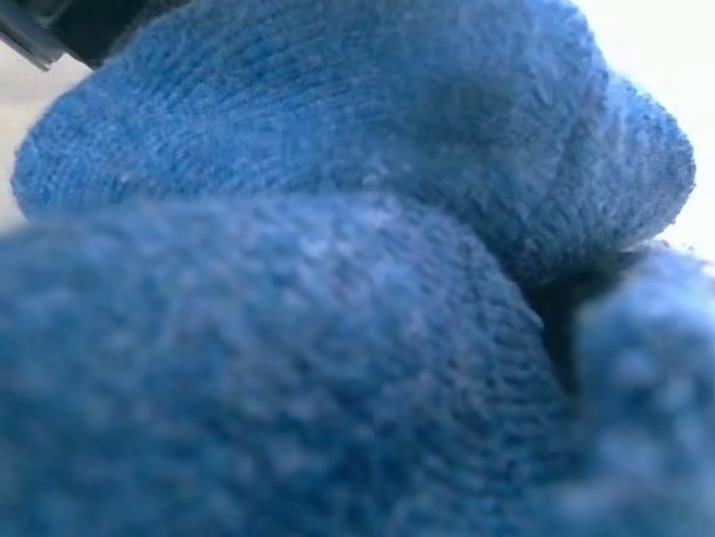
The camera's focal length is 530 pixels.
**Question:** From the camera, how far is the point at (309, 405)? A rough figure will do.
**Answer:** Around 6 cm.

**Question:** Quick one: depth of the point at (631, 313)? A rough figure will do.
**Answer:** Around 7 cm.

**Question:** Where along the depth axis is the point at (100, 186), counting from the camera? A rough figure will do.
**Answer:** Around 7 cm.

**Question:** Straight-line distance, the point at (309, 405) to the point at (583, 364)? A rough figure will do.
**Answer:** Around 4 cm.

**Question:** The point at (710, 417) and the point at (412, 294): distance? A rough figure will do.
**Answer:** Around 4 cm.

